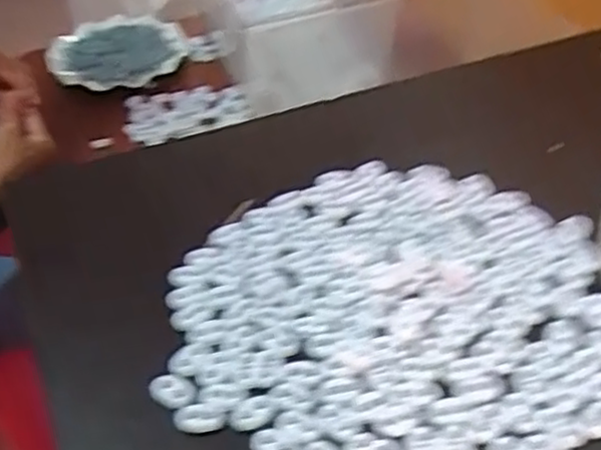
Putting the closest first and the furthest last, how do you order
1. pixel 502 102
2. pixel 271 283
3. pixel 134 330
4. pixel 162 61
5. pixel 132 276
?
1. pixel 271 283
2. pixel 502 102
3. pixel 132 276
4. pixel 134 330
5. pixel 162 61

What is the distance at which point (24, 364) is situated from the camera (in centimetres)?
94.1

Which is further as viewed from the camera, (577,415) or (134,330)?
(134,330)

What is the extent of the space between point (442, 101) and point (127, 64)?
0.60 metres

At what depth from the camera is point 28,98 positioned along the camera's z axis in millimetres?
843

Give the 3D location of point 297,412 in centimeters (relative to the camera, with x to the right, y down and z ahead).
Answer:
(-0.2, 9.6, 38.4)

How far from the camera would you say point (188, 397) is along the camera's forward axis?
1.281 feet

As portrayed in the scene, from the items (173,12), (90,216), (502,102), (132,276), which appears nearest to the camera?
(502,102)

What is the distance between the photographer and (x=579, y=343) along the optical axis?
41.3 cm

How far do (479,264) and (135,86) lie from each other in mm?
681

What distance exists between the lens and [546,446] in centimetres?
36.9

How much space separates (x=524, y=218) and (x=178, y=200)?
0.34m

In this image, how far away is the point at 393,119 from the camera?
25.07 inches

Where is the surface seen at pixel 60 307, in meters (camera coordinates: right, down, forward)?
(-0.281, 0.096, 0.863)

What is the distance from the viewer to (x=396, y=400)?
0.39 meters

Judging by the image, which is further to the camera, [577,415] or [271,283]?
[271,283]

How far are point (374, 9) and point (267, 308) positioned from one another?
1.784 ft

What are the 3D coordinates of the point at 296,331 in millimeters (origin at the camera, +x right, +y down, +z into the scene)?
(-2, 60, 423)

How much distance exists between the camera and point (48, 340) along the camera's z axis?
0.90 metres

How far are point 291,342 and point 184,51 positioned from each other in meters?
0.75

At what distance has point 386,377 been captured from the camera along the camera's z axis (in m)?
0.40

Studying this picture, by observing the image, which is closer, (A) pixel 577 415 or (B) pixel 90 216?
(A) pixel 577 415

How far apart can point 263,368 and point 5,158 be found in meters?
0.54
